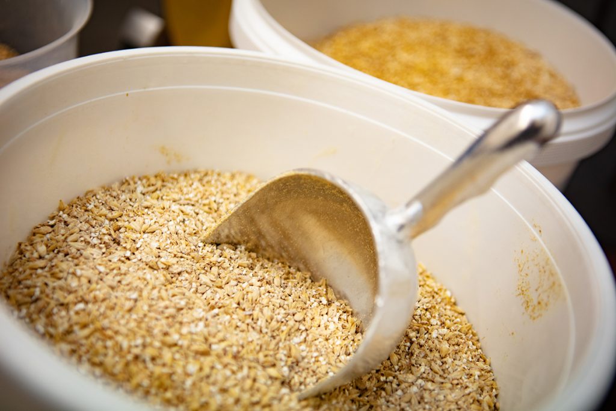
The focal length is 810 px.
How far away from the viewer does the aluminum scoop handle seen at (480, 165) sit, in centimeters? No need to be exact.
It's about 37 cm away.
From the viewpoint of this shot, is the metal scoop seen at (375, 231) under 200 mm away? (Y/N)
N
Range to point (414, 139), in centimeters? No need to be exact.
Point (414, 139) sits about 51 cm away.
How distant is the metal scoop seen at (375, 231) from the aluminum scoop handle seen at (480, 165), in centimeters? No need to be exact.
Approximately 6 cm.
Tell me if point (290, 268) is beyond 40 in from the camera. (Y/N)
N
